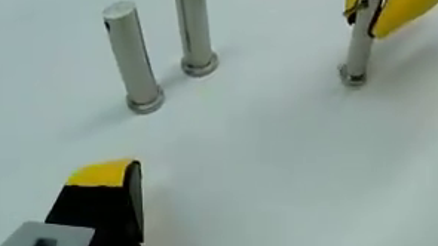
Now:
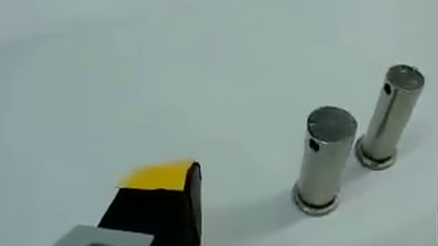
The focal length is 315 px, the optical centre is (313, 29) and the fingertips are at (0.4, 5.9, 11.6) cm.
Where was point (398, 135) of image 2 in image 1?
[208, 37]
